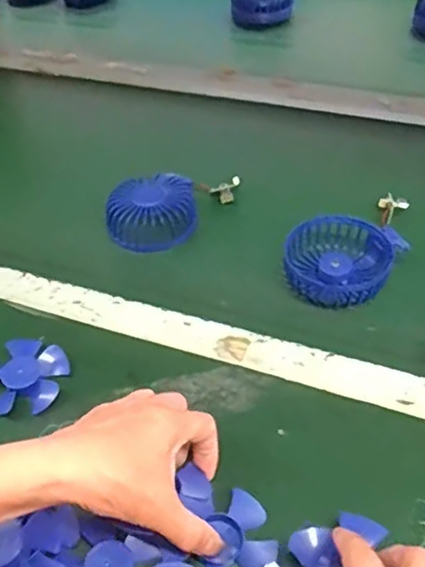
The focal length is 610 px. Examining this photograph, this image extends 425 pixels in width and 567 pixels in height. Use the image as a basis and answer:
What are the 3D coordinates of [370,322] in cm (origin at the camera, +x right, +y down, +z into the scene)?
(13.0, 3.3, 51.2)

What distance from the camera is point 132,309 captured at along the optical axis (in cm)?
51.4

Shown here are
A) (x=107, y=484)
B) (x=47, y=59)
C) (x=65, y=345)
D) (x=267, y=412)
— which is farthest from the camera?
(x=47, y=59)

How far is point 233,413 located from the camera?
440mm

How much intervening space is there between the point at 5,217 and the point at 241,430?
620 mm

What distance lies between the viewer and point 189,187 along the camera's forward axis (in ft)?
2.047

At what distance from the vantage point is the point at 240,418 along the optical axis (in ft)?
1.437

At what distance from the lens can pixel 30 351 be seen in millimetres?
476

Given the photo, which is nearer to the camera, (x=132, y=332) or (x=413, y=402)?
(x=413, y=402)

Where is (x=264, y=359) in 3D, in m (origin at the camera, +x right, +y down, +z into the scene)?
(0.040, 0.060, 0.475)

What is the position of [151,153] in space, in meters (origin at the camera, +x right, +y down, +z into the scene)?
(-0.082, -0.170, 0.824)

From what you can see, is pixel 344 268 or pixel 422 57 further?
pixel 422 57

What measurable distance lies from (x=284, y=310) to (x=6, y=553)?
0.968 ft

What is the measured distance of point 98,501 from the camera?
0.315m

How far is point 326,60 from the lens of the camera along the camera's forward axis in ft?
2.868

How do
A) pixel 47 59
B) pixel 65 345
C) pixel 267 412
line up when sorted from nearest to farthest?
pixel 267 412 < pixel 65 345 < pixel 47 59

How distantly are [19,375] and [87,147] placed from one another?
485mm

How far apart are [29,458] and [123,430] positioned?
0.185ft

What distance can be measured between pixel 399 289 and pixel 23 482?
368 millimetres

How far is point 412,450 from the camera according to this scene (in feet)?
1.369

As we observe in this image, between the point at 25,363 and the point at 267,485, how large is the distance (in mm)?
208

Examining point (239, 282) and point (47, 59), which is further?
point (47, 59)

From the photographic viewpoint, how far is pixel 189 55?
3.038 feet
